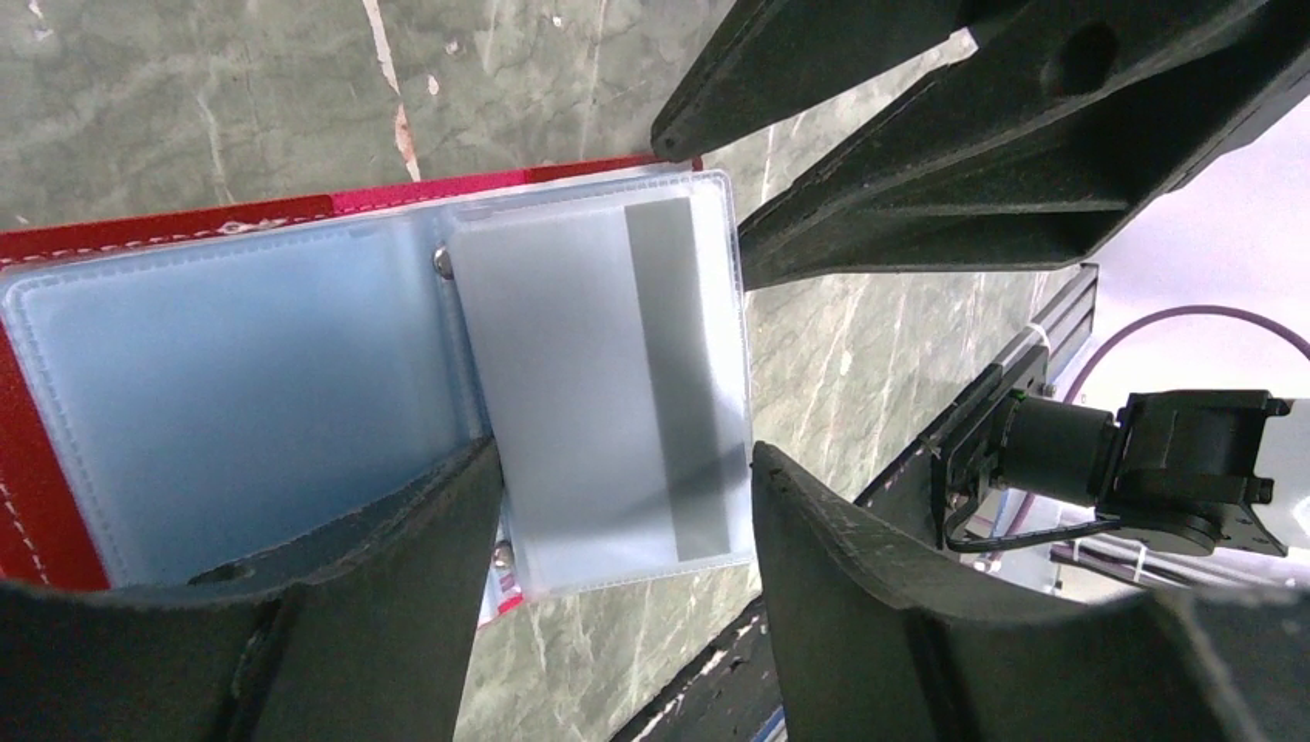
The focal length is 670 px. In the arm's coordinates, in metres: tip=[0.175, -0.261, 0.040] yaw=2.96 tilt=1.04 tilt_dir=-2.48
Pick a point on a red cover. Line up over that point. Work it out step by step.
Red cover: at (47, 552)
Going straight down, the gripper lands at: (625, 453)
Offset right in the picture ≈ -0.095 m
Offset up in the picture ≈ 0.000 m
Picture right, in the arm's axes = (cos(yaw), sin(yaw)) = (cos(2.96), sin(2.96)) = (-0.984, 0.181)
Picture up, in the arm's axes = (-sin(yaw), cos(yaw)) = (-0.181, -0.984)
Move = offset right × picture right + offset up × picture up = -0.095 × (-0.984, 0.181) + 0.000 × (-0.181, -0.984) = (0.093, -0.017) m
Target = tip + move = (0.175, -0.261) + (0.093, -0.017) = (0.268, -0.278) m
Length of the move = √(0.093² + (-0.017)²) = 0.095 m
Lined up already (within 0.02 m)? 0.095 ≥ 0.02, so no
